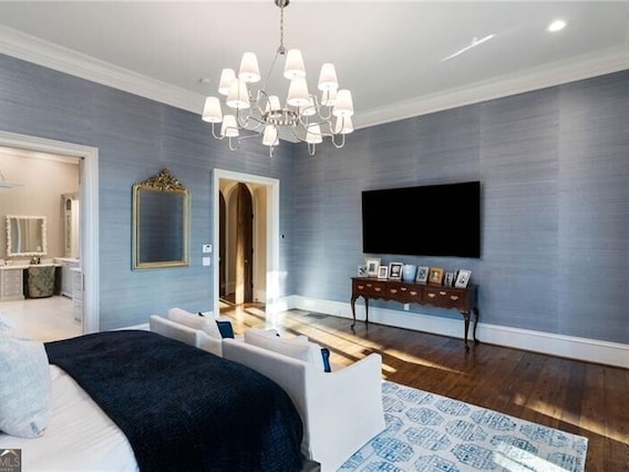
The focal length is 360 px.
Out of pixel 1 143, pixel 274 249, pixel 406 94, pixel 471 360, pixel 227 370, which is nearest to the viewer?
pixel 227 370

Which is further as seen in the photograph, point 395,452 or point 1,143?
point 1,143

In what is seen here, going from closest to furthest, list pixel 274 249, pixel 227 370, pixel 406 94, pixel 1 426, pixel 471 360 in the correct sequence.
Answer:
pixel 1 426 < pixel 227 370 < pixel 471 360 < pixel 406 94 < pixel 274 249

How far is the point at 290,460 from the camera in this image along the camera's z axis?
180 cm

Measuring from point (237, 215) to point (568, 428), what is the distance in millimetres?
6346

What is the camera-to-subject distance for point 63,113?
3.72 m

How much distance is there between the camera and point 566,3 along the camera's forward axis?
3.00 m

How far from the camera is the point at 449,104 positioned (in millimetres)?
4846

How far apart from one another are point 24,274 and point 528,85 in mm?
9492

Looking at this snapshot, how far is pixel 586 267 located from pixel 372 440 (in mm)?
3132

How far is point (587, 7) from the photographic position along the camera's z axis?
3.03 meters

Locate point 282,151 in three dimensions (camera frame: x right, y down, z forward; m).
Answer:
(-0.57, -1.50, 6.36)

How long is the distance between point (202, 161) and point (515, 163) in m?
4.07

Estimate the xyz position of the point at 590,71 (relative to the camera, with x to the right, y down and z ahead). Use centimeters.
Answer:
(297, -177, 393)

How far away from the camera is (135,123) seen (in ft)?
14.2

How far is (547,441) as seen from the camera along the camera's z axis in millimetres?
2474

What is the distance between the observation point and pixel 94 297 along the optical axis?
392cm

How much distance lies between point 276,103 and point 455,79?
2.59 meters

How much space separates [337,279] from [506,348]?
8.62 feet

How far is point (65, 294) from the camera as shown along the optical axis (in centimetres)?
767

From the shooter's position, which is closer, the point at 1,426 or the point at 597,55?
the point at 1,426

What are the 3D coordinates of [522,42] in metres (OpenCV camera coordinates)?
(2.04, -1.90, 3.58)

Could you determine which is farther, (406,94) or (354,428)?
(406,94)
